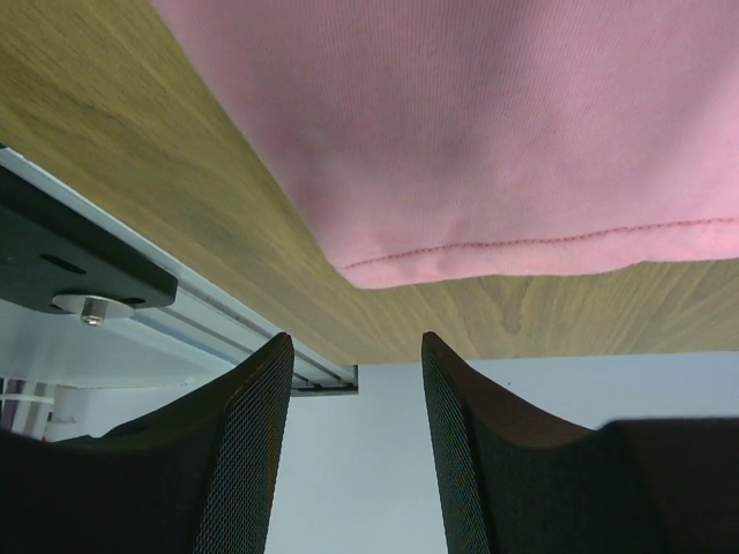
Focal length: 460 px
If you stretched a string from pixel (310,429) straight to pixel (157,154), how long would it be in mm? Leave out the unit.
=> 332
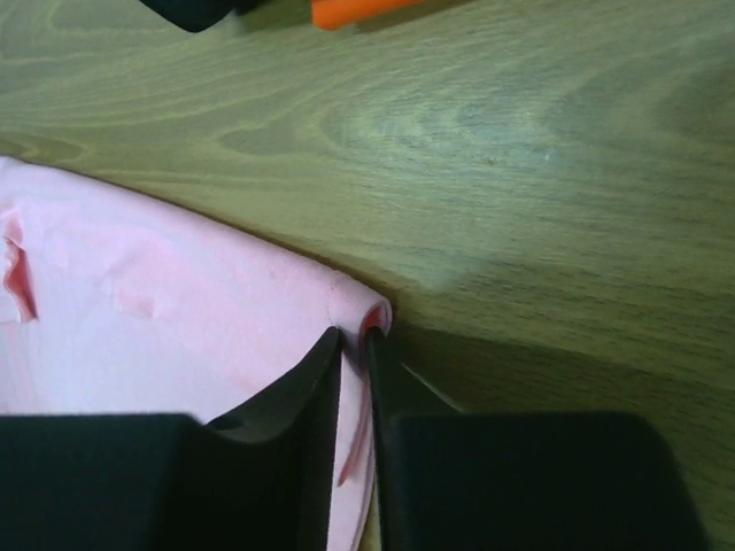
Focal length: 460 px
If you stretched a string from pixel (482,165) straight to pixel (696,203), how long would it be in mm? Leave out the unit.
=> 49
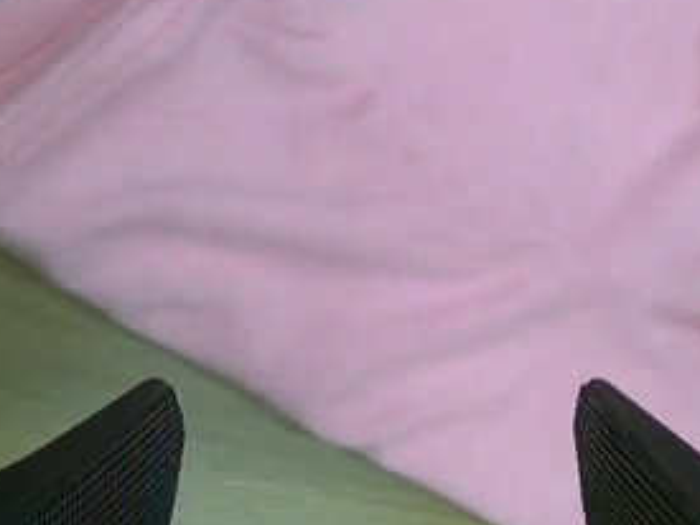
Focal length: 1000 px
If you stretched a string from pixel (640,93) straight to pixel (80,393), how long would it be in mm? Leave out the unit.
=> 200
